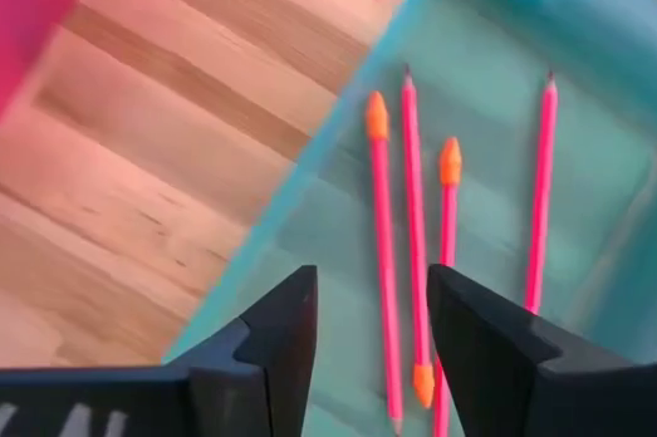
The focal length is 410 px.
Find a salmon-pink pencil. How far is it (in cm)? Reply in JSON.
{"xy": [422, 369], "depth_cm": 22.7}
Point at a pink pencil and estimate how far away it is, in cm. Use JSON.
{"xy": [550, 91], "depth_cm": 23.6}
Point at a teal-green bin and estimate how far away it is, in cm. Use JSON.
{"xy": [640, 248], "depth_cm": 23.8}
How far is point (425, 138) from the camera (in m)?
0.23
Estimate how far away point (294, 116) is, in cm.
22.4
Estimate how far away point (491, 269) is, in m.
0.23
